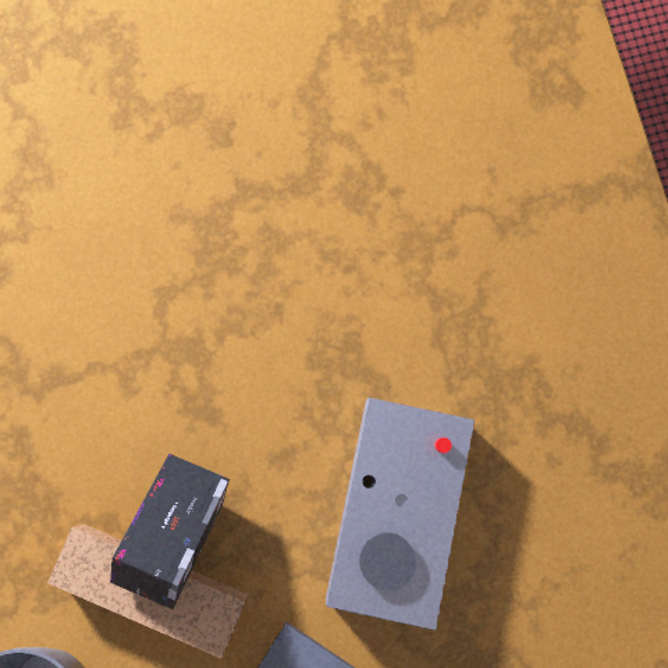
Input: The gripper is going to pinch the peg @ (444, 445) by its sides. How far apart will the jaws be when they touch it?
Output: Roughly 1 cm
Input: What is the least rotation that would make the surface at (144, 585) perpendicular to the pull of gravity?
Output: Roughly 57 deg
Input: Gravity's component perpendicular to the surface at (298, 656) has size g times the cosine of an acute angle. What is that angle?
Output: Roughly 0 deg
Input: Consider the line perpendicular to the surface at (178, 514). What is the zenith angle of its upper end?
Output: Roughly 33 deg
